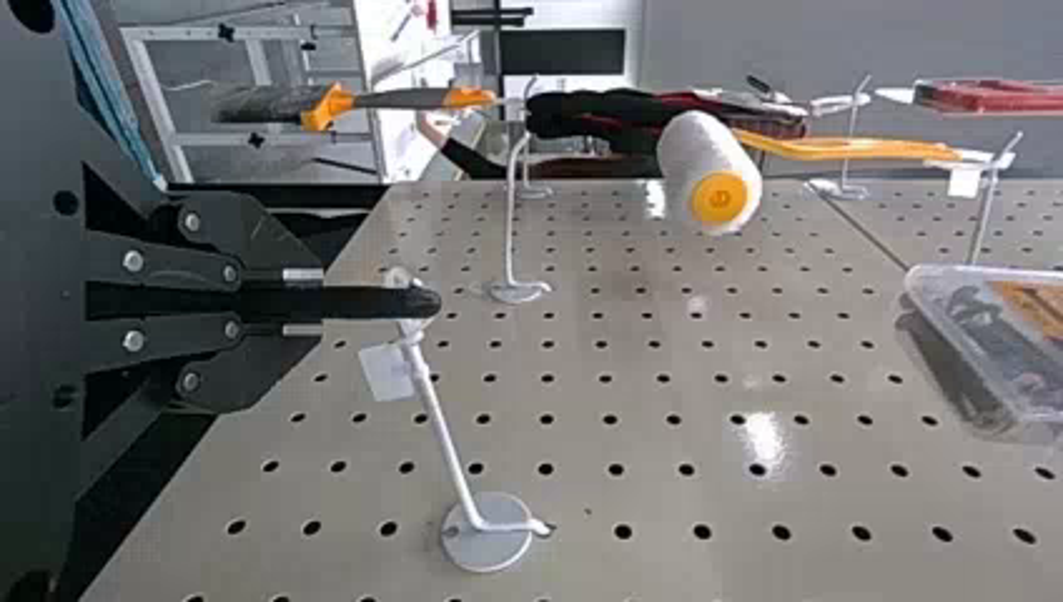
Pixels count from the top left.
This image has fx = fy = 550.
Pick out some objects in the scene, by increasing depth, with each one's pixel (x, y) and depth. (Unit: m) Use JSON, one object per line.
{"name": "clear plastic box", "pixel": [991, 339], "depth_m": 0.154}
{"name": "white metal stand", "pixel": [492, 530], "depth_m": 0.197}
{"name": "white thread spool", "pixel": [713, 186], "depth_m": 0.259}
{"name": "orange handled tool", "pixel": [838, 149], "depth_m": 0.286}
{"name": "white metal stand", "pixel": [1001, 161], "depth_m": 0.294}
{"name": "white metal stand", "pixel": [507, 289], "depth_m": 0.346}
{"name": "orange handled tool", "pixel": [312, 106], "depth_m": 0.443}
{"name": "red tool", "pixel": [946, 96], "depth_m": 0.447}
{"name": "white metal stand", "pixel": [838, 189], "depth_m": 0.496}
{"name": "white metal stand", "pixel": [527, 191], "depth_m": 0.501}

